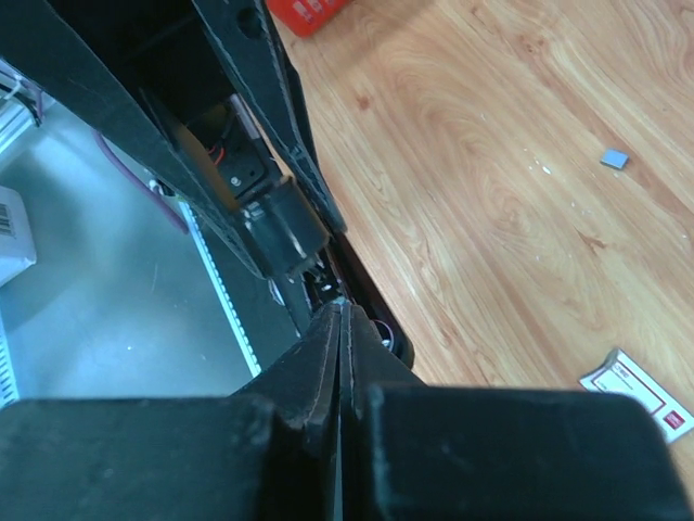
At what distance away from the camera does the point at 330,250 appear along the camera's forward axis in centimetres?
17.9

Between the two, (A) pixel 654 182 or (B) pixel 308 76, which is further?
(B) pixel 308 76

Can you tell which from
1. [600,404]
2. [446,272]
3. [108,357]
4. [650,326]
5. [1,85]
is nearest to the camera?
[600,404]

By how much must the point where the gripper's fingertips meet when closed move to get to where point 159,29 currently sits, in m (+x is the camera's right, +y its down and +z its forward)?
(-0.054, -0.093, 0.002)

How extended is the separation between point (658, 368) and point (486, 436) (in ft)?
1.30

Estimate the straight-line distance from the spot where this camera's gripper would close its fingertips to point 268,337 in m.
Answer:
0.34

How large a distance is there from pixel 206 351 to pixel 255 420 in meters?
0.50

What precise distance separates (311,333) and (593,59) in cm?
42.3

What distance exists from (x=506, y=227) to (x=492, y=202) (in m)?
0.03

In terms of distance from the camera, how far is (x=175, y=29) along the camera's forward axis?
154 mm

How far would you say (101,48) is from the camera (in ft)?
0.43

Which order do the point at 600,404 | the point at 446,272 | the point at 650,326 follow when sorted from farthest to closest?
the point at 446,272, the point at 650,326, the point at 600,404

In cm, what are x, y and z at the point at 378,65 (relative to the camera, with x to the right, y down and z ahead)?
(3.4, -20.8, 49.4)

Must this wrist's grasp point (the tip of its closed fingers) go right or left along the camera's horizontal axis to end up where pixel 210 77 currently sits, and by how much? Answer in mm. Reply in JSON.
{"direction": "left", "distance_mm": 46}

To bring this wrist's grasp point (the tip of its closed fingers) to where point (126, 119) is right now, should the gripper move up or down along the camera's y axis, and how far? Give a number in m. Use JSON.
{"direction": "up", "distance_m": 0.060}

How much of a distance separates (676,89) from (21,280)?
80.5 cm

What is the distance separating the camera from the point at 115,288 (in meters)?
0.58

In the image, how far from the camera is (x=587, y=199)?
39.2 centimetres

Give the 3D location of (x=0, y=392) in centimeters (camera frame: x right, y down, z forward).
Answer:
(-47.6, 18.1, 62.6)

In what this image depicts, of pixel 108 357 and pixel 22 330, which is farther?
pixel 22 330

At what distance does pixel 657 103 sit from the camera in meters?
0.38

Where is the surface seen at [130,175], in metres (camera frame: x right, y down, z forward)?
(-0.284, -0.112, 0.603)

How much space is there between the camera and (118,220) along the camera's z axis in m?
0.60

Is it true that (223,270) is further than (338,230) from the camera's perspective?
Yes

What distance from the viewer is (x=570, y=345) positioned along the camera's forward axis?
1.236ft

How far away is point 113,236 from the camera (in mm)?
600

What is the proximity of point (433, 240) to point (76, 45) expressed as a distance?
35.1cm
